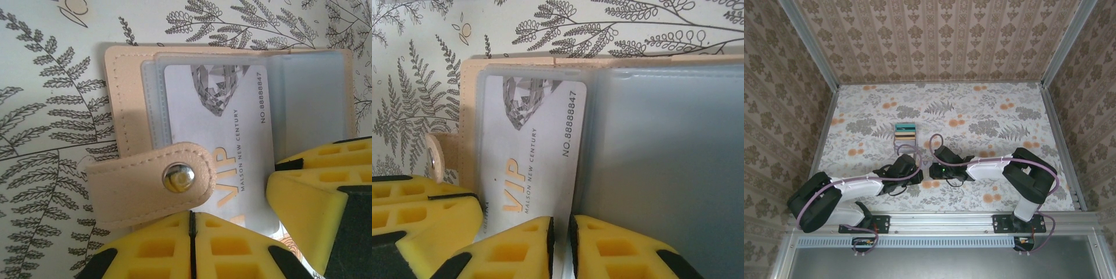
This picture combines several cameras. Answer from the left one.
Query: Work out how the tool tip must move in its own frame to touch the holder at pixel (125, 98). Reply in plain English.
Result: Should be 2.6 cm left, 4.8 cm up and 1.7 cm forward.
